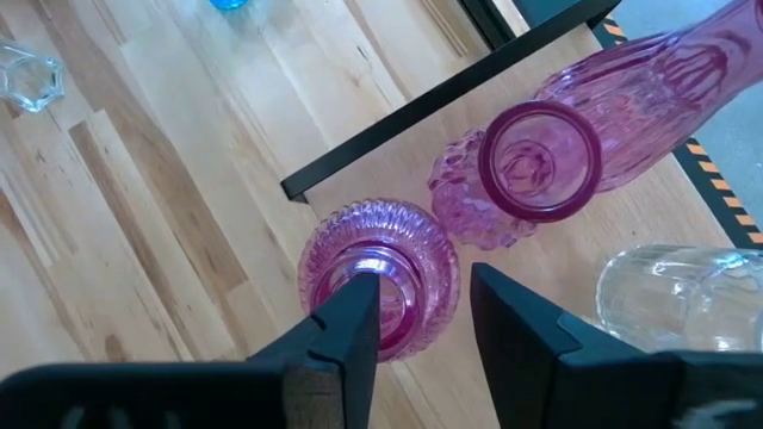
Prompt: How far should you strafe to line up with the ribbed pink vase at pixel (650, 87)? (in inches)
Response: The sideways correction needed to align the end effector with the ribbed pink vase at pixel (650, 87) is 3.2 in to the right.

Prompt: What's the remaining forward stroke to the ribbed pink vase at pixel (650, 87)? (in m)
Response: In the gripper's forward direction, the gap from the tips to the ribbed pink vase at pixel (650, 87) measures 0.048 m.

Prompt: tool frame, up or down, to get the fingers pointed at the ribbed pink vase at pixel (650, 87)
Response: In the gripper's own frame, pointing straight at the ribbed pink vase at pixel (650, 87) requires the gripper to move up.

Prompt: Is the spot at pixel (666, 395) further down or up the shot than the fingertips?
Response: In the shot, the spot at pixel (666, 395) appears further down.

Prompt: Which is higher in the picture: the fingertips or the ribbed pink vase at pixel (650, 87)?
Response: In the picture, the ribbed pink vase at pixel (650, 87) appears higher than the fingertips.

